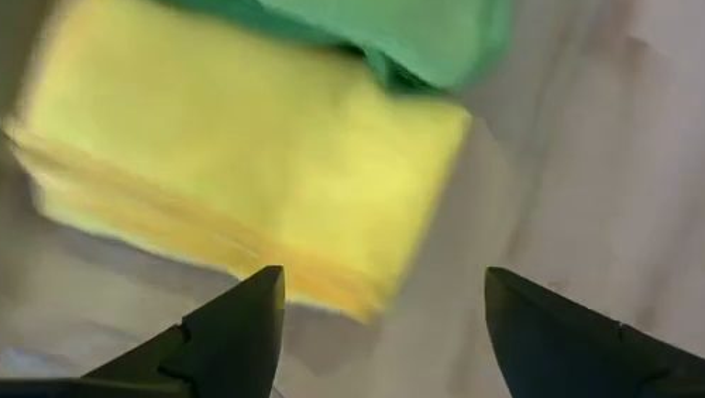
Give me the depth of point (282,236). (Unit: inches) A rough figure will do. Close to 7 inches.
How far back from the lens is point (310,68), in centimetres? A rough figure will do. About 18 centimetres from the camera.
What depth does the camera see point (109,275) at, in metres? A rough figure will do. 0.19 metres.
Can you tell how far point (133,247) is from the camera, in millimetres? Approximately 193 millimetres.
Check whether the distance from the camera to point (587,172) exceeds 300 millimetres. no
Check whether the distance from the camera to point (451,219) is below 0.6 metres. yes
